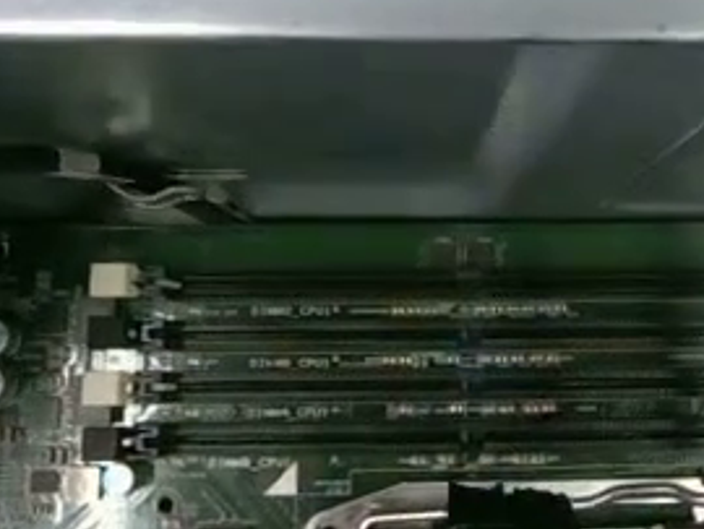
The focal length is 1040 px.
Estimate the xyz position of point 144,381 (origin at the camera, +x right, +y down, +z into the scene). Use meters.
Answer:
(-0.040, 0.022, 0.208)

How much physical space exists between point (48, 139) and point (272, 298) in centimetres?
6.7

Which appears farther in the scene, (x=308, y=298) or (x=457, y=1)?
(x=308, y=298)

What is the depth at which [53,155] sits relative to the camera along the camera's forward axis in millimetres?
176

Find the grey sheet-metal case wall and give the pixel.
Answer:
(397,131)

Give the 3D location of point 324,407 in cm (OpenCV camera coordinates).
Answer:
(-0.5, 2.9, 21.8)

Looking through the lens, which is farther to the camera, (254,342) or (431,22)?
(254,342)

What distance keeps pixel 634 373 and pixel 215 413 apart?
0.285 feet

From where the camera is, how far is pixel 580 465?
0.214 meters

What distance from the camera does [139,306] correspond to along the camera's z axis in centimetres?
21.1

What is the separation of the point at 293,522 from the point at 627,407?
0.072 m

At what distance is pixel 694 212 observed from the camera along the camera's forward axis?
0.679 feet

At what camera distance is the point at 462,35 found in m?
0.072

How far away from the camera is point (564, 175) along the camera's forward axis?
0.176 meters

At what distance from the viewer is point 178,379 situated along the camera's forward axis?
0.218m

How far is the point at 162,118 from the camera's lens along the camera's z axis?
15.5 centimetres

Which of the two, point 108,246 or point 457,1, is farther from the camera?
point 108,246

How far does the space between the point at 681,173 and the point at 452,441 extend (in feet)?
0.247
